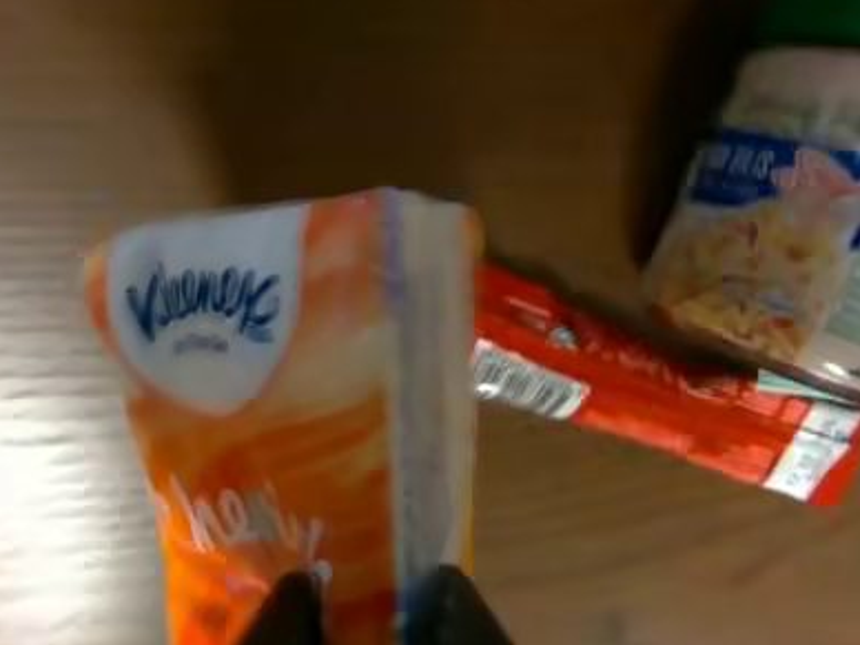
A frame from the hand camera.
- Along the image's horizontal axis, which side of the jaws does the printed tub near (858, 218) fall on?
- Right
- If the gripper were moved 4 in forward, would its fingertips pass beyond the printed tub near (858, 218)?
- Yes
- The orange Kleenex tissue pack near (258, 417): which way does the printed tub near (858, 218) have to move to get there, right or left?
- Left
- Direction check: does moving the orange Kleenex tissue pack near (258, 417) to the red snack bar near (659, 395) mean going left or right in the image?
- Right
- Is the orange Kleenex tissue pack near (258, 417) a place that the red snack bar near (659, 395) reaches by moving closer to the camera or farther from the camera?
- Closer
